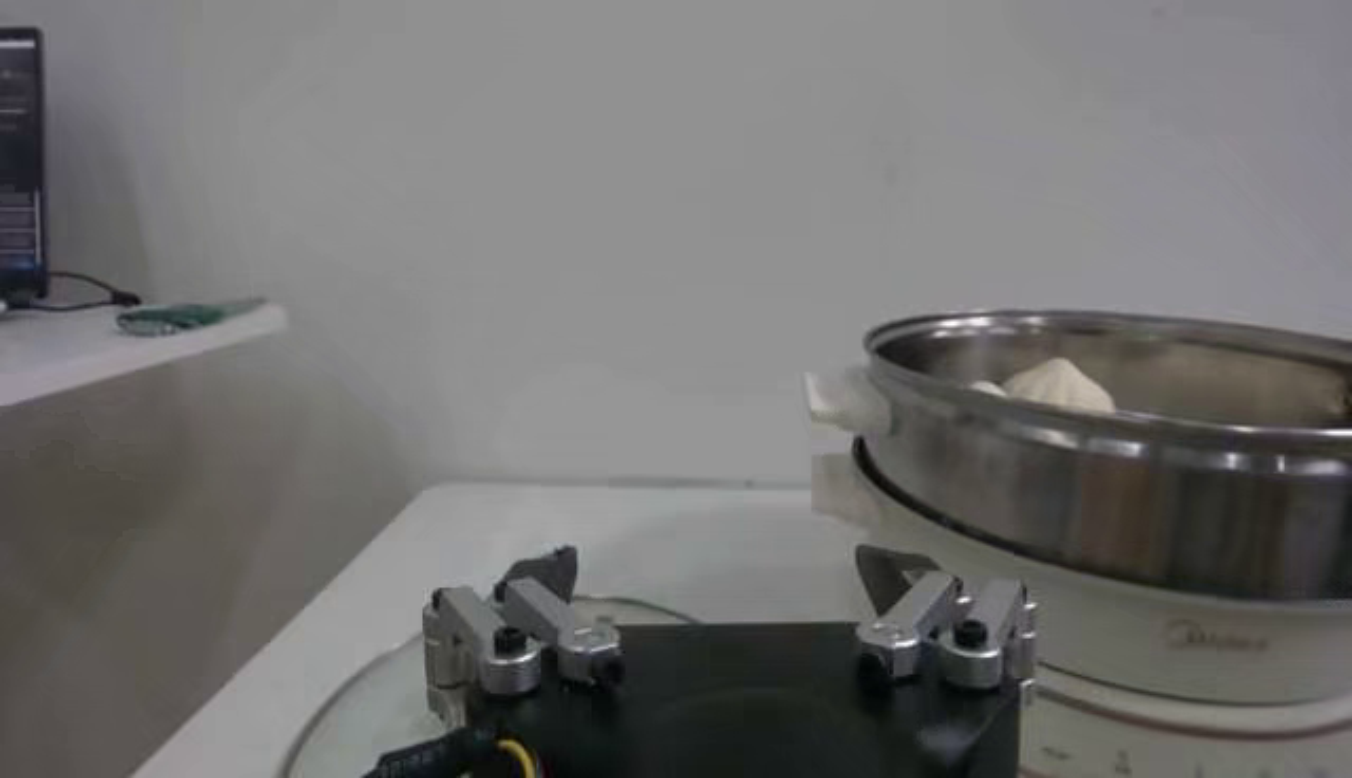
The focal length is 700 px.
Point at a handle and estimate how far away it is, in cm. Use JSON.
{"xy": [848, 404], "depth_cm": 39.2}
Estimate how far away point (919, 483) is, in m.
0.359
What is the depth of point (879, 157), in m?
0.664
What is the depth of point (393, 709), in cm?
43.5
